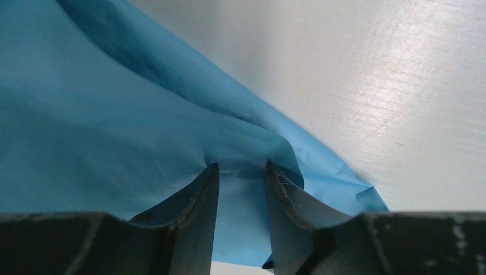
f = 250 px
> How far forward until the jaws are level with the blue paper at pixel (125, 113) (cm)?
roughly 2.0 centimetres
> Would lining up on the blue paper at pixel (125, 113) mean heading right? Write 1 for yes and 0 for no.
0
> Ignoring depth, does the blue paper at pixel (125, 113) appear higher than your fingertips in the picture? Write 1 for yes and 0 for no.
1
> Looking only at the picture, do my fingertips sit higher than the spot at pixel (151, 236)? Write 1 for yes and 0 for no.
1
